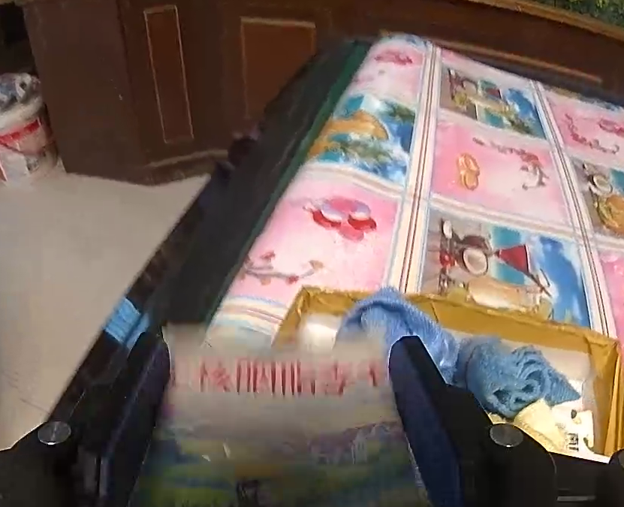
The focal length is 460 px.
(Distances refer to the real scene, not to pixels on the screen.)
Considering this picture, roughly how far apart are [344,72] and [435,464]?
0.483 meters

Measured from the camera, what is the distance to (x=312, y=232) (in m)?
0.313

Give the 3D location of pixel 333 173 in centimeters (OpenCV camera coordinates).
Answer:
(1.7, -6.2, 35.8)

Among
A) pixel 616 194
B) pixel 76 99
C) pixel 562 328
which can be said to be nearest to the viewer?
pixel 562 328

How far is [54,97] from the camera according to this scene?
1.363m

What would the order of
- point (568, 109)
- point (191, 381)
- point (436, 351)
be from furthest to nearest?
point (568, 109)
point (436, 351)
point (191, 381)

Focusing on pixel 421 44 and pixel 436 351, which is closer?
pixel 436 351

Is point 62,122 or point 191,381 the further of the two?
point 62,122

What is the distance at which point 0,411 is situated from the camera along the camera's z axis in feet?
3.002

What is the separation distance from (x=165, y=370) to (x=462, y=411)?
2.80 inches

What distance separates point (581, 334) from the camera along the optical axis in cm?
21.2

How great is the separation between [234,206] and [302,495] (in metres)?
0.260

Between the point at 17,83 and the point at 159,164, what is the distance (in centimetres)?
65.5

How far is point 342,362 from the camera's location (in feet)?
0.398

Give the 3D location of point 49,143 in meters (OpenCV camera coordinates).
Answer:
(-1.003, -0.416, 1.536)

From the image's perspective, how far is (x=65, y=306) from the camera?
1.163 metres

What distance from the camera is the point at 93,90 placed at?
1.314 meters

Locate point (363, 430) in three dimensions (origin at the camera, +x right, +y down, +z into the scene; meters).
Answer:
(0.013, 0.044, 0.109)

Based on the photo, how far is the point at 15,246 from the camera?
1314mm

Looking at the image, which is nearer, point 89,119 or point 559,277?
point 559,277

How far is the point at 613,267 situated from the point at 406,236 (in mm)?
174

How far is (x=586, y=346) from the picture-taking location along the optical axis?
0.215 m

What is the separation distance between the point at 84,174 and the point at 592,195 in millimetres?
1663
